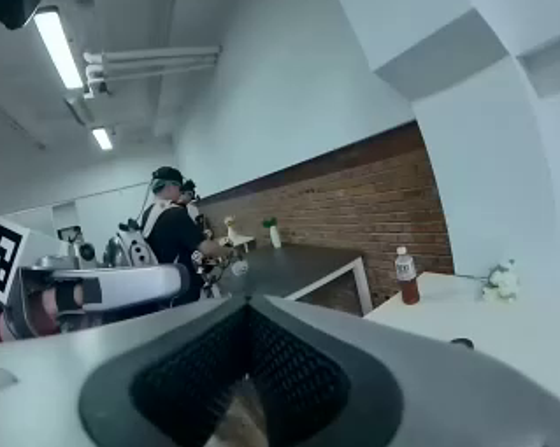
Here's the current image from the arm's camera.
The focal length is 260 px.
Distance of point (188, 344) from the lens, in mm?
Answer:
73
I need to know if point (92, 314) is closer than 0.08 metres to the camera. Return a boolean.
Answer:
false
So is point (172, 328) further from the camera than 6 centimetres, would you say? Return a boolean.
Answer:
true
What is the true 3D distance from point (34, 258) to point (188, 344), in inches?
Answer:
8.1
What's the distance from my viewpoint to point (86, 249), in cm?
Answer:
22.7
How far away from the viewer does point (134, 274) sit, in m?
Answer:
0.180
